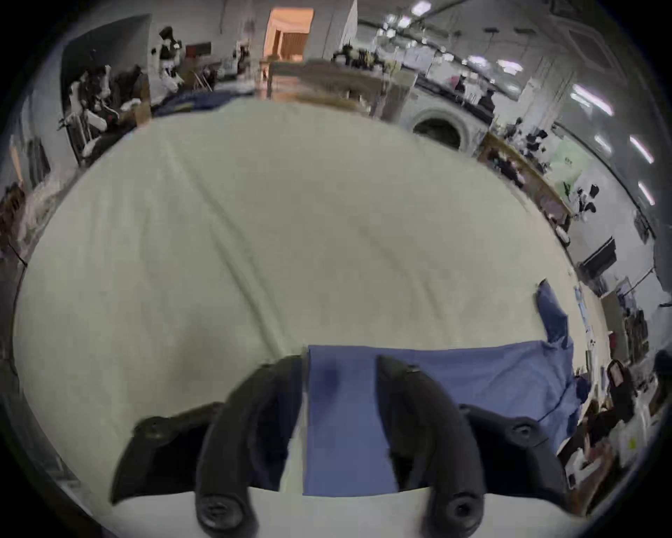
For the surface at 370,133 and the surface at 256,155, which is farther from the camera? the surface at 370,133
For this image, determine the depth of the surface at 281,160. (in millimeters) ~291 mm
Which has the larger depth value, the surface at 306,332 or the surface at 211,156? the surface at 211,156
is the surface at 215,241 further away than 90 mm from cam
(yes/no) yes
Estimate the camera's range to the surface at 197,370. (in millimeters) ~124 mm
